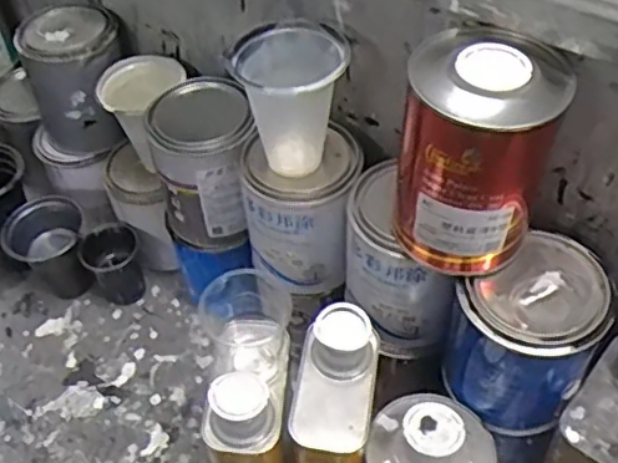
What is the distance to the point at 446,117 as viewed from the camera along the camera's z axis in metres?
0.443

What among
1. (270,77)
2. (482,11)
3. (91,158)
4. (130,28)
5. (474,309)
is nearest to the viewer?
(482,11)

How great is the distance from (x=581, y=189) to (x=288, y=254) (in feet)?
0.820

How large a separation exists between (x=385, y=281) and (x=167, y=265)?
372 mm

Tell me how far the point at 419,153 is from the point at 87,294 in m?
0.524

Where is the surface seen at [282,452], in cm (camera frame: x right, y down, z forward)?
(-2.6, 21.1, 69.6)

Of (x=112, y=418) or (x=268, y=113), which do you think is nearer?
(x=268, y=113)

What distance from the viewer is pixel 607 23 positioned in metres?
0.423

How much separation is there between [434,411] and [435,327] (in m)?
0.088

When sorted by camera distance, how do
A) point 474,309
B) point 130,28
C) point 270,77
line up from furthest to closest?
point 130,28
point 270,77
point 474,309

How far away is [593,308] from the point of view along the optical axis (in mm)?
511

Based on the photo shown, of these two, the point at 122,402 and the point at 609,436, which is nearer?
the point at 609,436

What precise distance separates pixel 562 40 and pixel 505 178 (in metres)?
0.093

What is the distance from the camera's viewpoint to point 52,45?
80.7 cm

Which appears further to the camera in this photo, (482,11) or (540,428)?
(540,428)

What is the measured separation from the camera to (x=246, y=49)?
0.572 metres

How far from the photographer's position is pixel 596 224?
0.565 m

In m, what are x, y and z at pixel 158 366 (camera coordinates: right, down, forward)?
(-0.169, 0.152, 0.817)

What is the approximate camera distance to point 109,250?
33.80 inches

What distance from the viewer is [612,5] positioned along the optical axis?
42.1cm

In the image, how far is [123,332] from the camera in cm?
84.2

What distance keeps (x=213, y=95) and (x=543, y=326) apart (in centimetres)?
39.3

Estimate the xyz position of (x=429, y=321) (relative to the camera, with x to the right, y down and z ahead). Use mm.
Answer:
(102, 77, 625)
